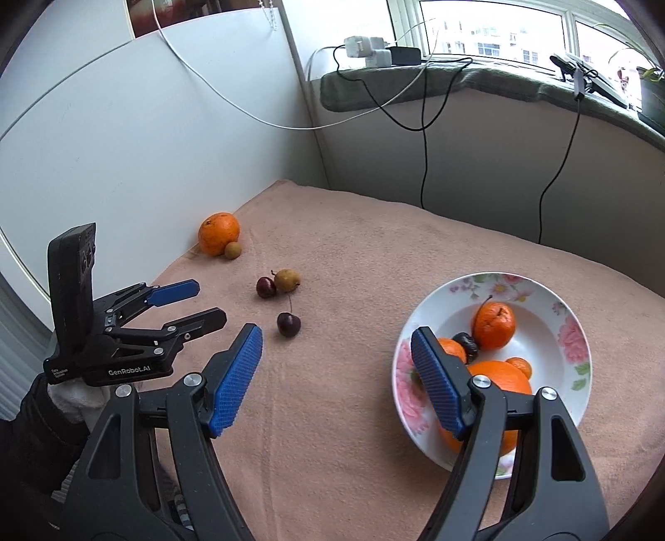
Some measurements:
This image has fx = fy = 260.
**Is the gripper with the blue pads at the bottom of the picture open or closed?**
Open

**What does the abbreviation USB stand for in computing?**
Universal Serial Bus

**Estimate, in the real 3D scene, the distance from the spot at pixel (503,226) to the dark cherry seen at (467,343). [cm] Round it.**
about 33 cm

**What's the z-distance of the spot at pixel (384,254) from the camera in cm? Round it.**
about 30 cm

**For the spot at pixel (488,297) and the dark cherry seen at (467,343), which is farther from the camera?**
the spot at pixel (488,297)

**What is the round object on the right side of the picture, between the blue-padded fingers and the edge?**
It is a white plate with a pink floral pattern, holding some fruit.

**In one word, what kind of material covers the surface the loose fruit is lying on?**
Fabric

